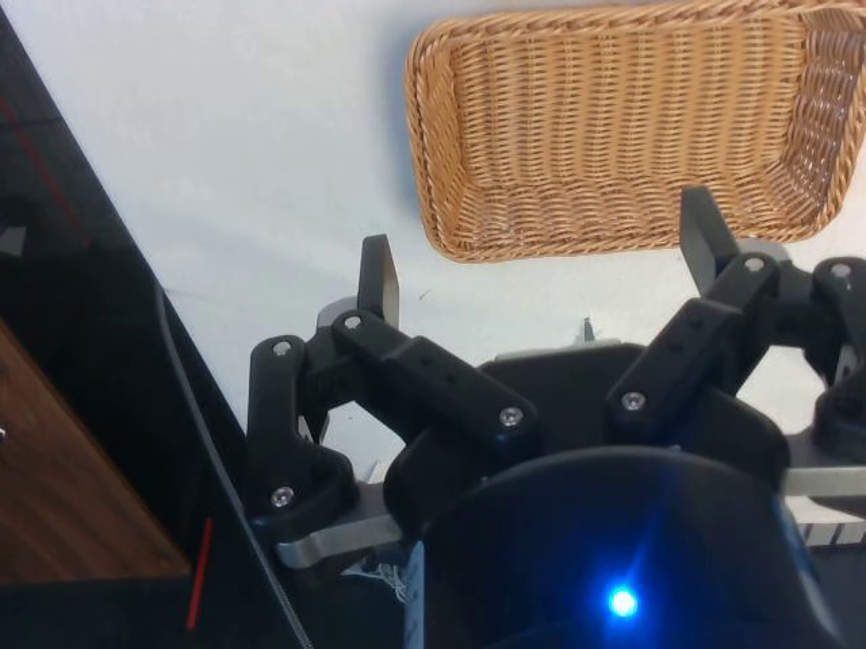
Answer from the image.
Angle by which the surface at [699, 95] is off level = 1 deg
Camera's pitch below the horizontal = 42 deg
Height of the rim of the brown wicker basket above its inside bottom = 5.0 centimetres
